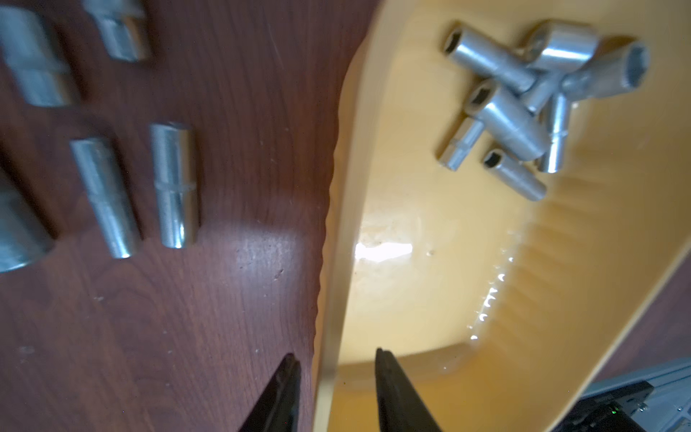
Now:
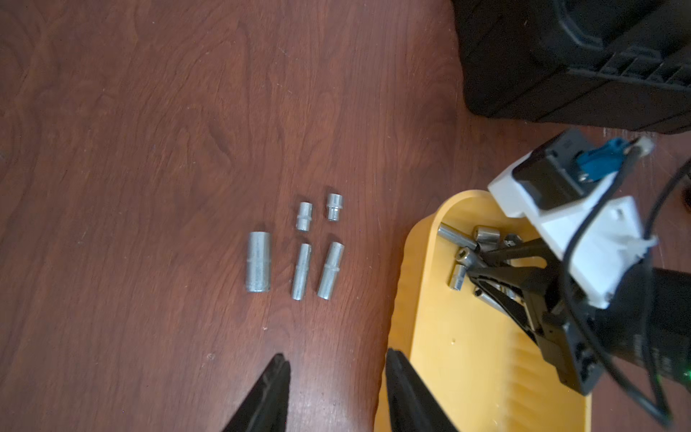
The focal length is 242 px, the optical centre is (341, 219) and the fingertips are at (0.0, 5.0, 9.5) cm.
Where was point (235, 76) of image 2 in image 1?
out of view
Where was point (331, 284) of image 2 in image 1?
[180, 222]
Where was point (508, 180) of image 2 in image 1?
out of view
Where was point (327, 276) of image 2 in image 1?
[167, 208]
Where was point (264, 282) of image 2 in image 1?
[20, 249]
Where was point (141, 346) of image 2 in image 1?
out of view
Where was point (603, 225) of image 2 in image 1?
out of view
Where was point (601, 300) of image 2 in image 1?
out of view
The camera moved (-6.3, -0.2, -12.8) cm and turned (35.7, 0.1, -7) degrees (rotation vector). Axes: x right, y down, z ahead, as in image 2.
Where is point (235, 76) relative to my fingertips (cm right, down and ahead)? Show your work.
Same point in image 1: out of view, so can't triangulate
Depth ≈ 23.4 cm
Right of the camera ≈ -10.3 cm
Down from the camera ≈ -13.0 cm
From the fingertips = (right, down, depth) - fingertips = (-10.3, -13.0, 23.4) - (0.0, 5.0, 9.5) = (-10.3, -18.0, 13.9) cm
Would the fingertips close on that exact spot? no
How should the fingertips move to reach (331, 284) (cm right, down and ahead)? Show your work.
Same point in image 1: (180, 222)
Lens distortion: small
Without the rotation = (180, 222) rotated by (-35.7, -0.1, 7) degrees = (136, 370)
Parallax in x = 136 - 331 = -195 px
Pixels from centre = 136 - 341 = -205 px
Depth = (focal length * move right - pixels from centre * move ahead) / parallax = (242 * (-6.3) - (-205) * (-12.8)) / (-195) = (-1524.6 - 2624) / (-195) = -4148.6 / (-195) = 21.3 cm
Right of the camera ≈ -0.9 cm
Down from the camera ≈ 5.3 cm
From the fingertips = (right, down, depth) - fingertips = (-0.9, 5.3, 21.3) - (0.0, 5.0, 9.5) = (-0.9, 0.3, 11.8) cm
Would the fingertips close on that exact spot? no
